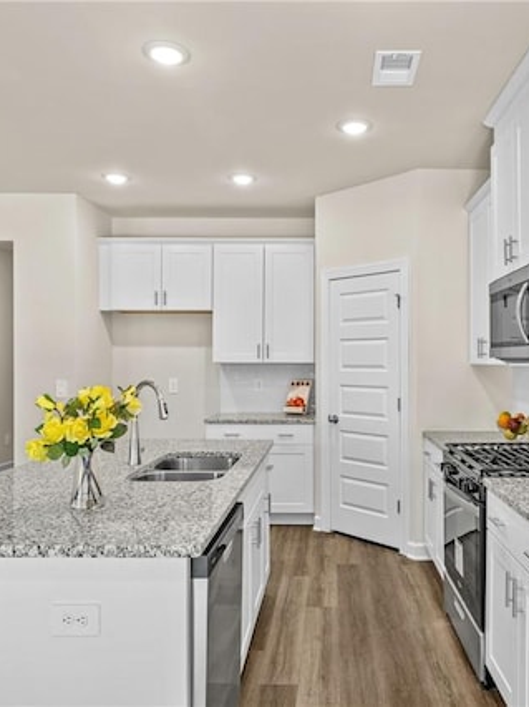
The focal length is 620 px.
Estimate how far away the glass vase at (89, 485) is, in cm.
201.0
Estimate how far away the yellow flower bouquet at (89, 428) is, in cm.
195.8
